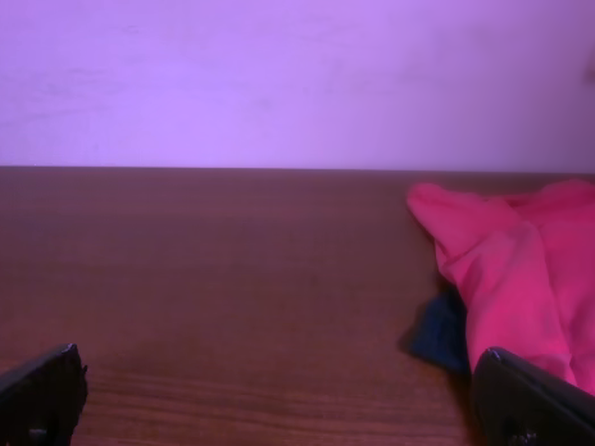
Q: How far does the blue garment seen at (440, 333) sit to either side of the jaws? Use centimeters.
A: 12.7 cm right.
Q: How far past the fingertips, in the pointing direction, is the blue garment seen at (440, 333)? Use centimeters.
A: Approximately 18.9 cm.
